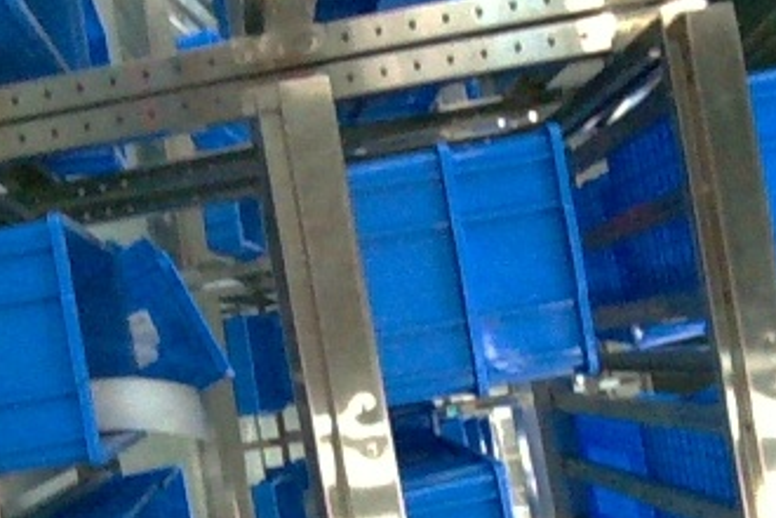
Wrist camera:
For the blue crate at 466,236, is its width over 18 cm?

Yes

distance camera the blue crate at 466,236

52.5 in

